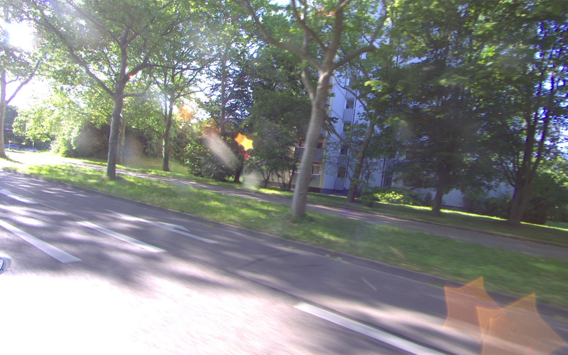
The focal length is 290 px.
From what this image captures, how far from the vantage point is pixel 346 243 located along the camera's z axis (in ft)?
24.6

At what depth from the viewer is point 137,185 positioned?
51.2ft

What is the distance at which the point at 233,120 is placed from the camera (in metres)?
24.1

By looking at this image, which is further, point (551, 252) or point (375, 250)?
point (551, 252)

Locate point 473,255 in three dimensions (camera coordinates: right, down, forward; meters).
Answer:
(4.89, 1.75, 7.57)

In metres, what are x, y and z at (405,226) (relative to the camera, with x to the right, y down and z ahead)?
(4.79, 1.59, 11.68)

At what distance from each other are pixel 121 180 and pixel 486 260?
17009 mm

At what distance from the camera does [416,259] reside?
6.59m

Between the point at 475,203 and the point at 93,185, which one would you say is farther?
the point at 475,203

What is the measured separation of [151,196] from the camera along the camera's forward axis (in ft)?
41.3

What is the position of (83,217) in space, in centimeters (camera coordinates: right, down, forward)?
(-533, 82, 770)

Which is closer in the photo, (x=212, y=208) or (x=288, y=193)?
(x=212, y=208)

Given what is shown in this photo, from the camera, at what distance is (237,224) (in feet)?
28.5

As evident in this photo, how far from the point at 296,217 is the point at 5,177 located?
652 inches

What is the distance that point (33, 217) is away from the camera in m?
6.99

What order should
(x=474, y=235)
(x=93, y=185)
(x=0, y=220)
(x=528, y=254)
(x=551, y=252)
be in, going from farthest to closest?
(x=93, y=185)
(x=474, y=235)
(x=551, y=252)
(x=528, y=254)
(x=0, y=220)

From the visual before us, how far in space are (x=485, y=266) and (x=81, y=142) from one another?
4582 cm

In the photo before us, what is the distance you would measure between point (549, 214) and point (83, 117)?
4765 cm

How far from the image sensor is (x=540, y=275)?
628 centimetres

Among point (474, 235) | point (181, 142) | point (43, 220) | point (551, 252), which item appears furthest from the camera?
point (181, 142)

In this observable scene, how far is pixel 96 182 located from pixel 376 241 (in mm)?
14702

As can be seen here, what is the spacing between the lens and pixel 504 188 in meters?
27.3

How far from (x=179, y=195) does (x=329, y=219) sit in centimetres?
697
